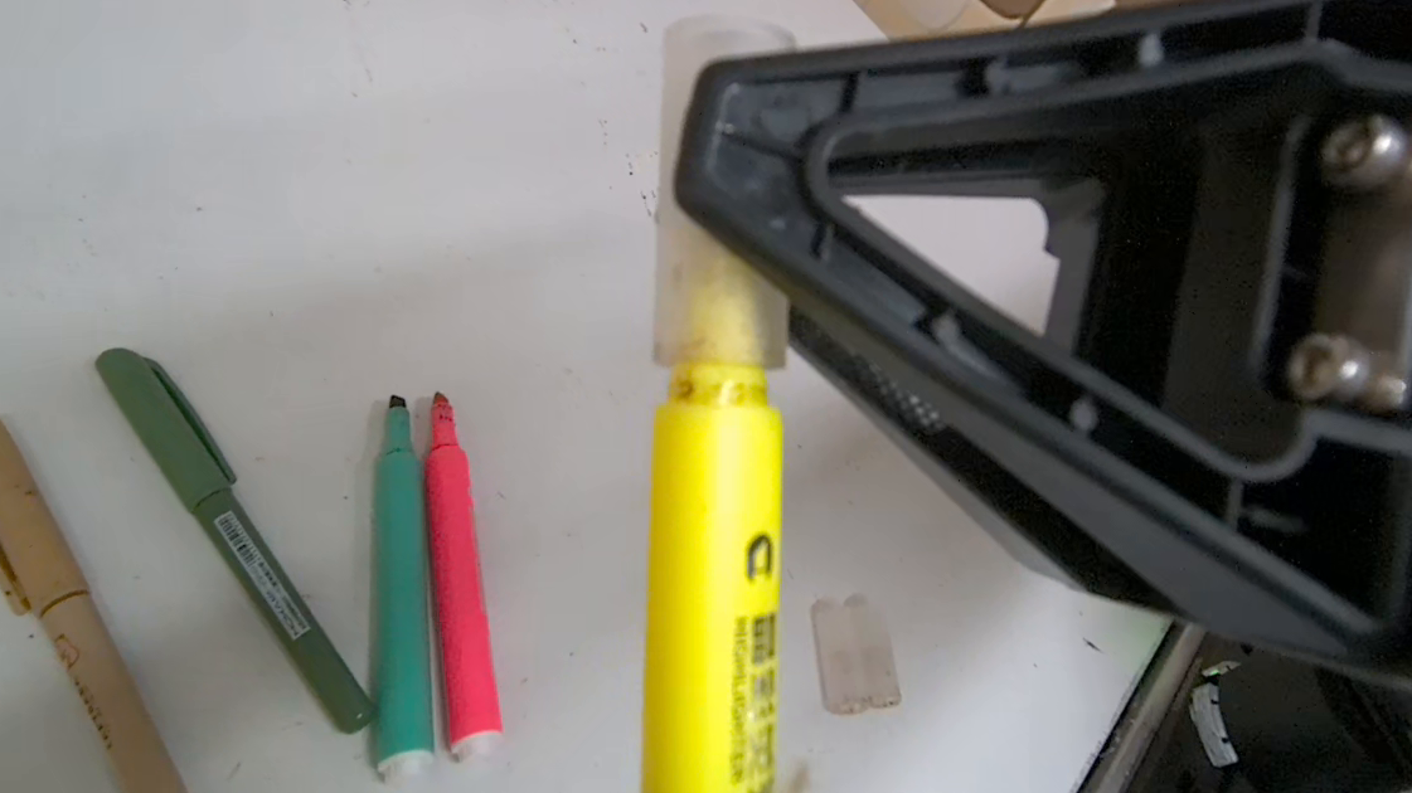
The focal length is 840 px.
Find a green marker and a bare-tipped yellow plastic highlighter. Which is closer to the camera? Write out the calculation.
Green marker: at (399, 529), depth ~ 27.3 cm
Bare-tipped yellow plastic highlighter: at (719, 314), depth ~ 9.4 cm
Compare the depths: 9.4 < 27.3
Closer to the camera: bare-tipped yellow plastic highlighter
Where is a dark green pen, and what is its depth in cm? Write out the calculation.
Position in the image: (156, 408)
Edge pixels: (116, 349), (366, 723)
Apparent size = sqrt((366 - 116)**2 + (723 - 349)**2) = 450 px
Actual size ~ 13.6 cm
Depth = focal length * actual size / apparent size = 840 * 13.6 / 450 = 25.4 cm
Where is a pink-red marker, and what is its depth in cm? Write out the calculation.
Position in the image: (475, 723)
Edge pixels: (437, 394), (477, 753)
Apparent size = sqrt((477 - 437)**2 + (753 - 394)**2) = 361 px
Actual size ~ 11.7 cm
Depth = focal length * actual size / apparent size = 840 * 11.7 / 361 = 27.2 cm
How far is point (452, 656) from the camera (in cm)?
26.0
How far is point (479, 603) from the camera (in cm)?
27.0
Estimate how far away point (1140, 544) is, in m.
0.100
